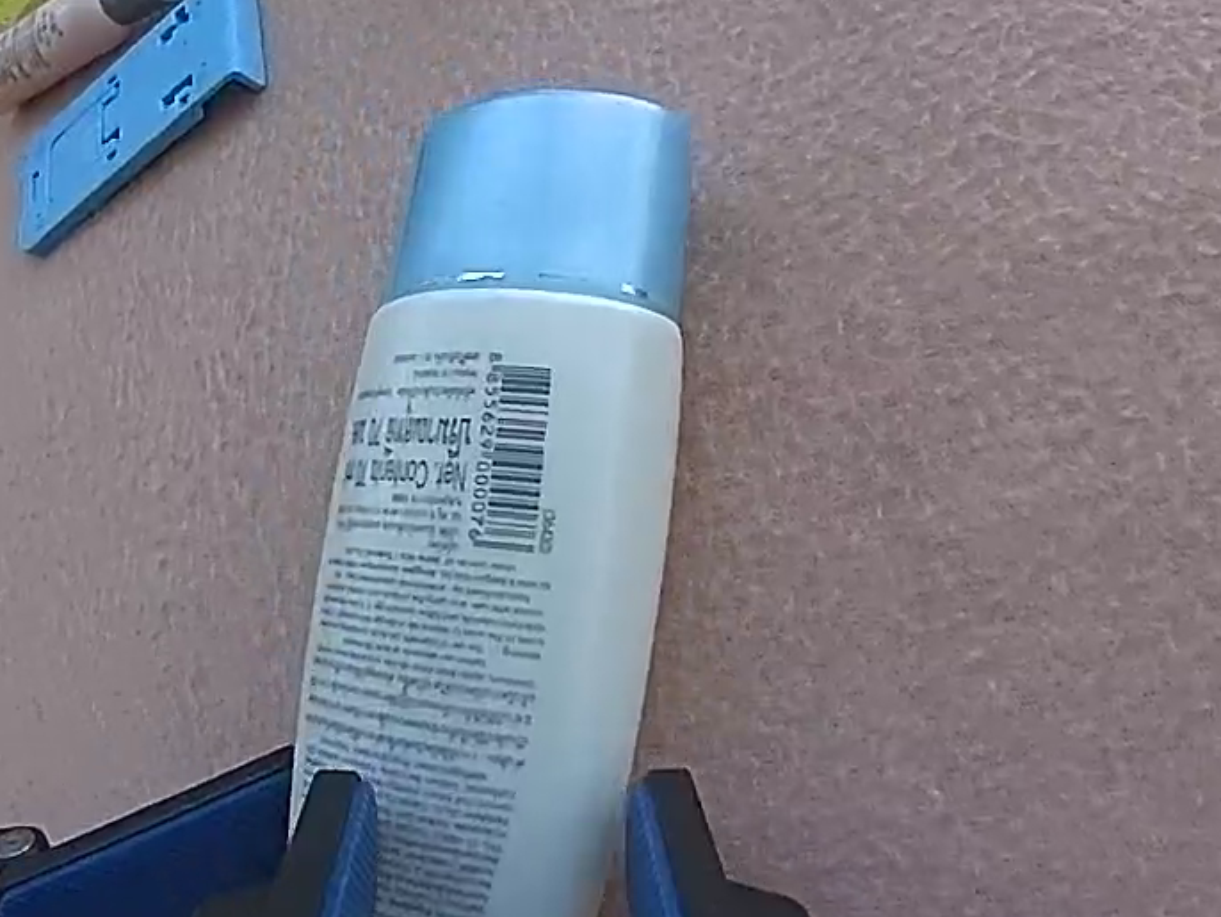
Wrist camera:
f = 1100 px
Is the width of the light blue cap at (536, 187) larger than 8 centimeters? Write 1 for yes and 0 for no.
0
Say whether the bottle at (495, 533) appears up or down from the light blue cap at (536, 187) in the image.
down
